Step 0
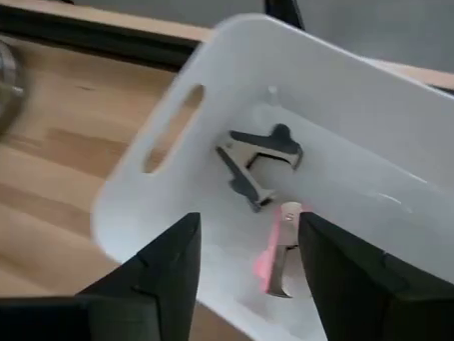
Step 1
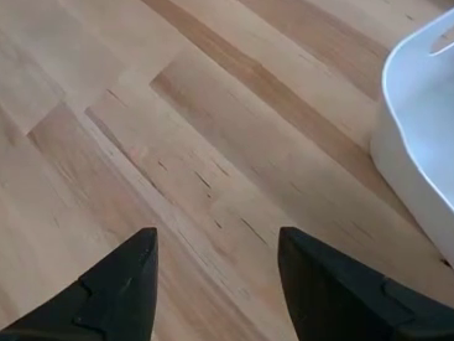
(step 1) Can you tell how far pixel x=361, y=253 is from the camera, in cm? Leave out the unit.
23.2
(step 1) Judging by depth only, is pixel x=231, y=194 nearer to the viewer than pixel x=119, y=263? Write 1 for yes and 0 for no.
0
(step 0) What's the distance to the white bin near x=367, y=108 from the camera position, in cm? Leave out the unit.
17.1
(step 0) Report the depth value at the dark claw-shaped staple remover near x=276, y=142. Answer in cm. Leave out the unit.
19.8
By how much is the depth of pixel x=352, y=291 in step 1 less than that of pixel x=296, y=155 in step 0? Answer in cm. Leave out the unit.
12.1
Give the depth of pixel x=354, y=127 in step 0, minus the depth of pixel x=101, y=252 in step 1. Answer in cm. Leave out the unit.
-5.9
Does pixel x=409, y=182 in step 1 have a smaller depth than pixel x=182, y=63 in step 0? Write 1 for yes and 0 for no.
1
